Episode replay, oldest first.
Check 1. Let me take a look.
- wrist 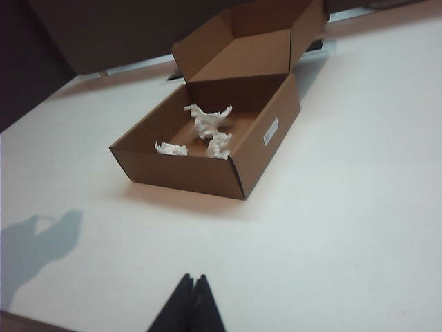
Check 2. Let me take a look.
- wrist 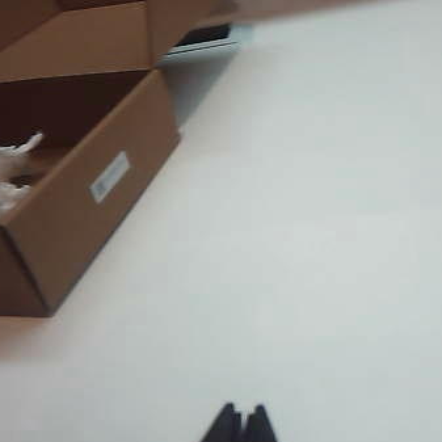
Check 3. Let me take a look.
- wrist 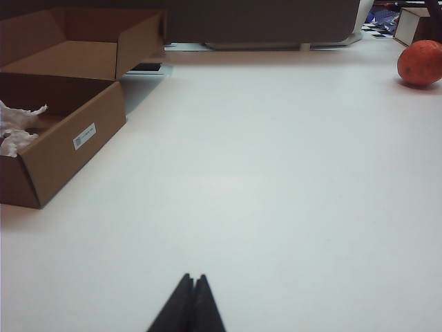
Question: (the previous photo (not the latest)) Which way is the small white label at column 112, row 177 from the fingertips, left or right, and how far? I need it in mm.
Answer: Left by 116 millimetres

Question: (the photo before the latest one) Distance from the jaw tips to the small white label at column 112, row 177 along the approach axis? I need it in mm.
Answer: 262 millimetres

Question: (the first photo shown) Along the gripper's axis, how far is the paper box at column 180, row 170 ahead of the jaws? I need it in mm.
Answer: 259 millimetres

